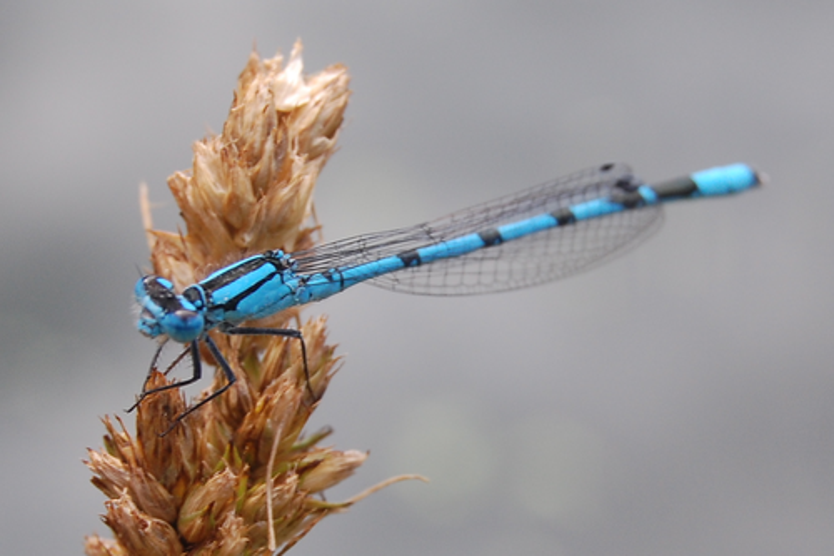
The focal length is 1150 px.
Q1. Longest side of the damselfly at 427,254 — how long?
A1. approximately 31 millimeters

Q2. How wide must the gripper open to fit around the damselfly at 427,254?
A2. approximately 3 millimeters

